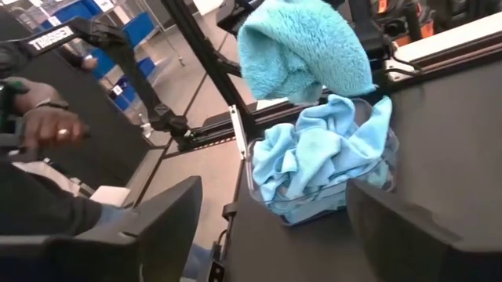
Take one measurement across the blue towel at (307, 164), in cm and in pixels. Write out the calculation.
Real size ≈ 24.6 cm
Edges: (260, 189), (388, 124)
Apparent size = √((388 − 260)² + (189 − 124)²) = 144 px
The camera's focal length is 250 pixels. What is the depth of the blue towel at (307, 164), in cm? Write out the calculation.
Distance from the camera = focal length × real size / apparent size = 250 × 24.6 / 144 = 42.7 cm
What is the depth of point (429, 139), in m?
0.48
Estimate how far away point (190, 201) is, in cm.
8.8
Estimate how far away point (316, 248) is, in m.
0.44
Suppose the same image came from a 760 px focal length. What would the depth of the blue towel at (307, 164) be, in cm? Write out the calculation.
Distance from the camera = focal length × real size / apparent size = 760 × 24.6 / 144 = 129.8 cm
